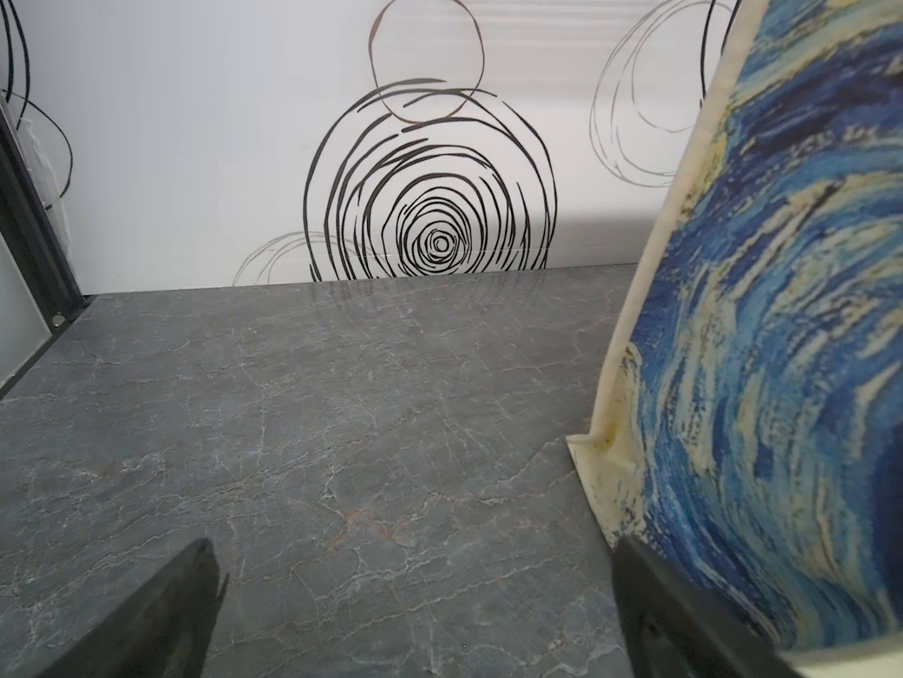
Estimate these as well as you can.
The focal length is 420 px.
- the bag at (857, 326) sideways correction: 4.8 inches to the right
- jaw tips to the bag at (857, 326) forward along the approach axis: 1.6 inches
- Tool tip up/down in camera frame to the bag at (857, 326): up
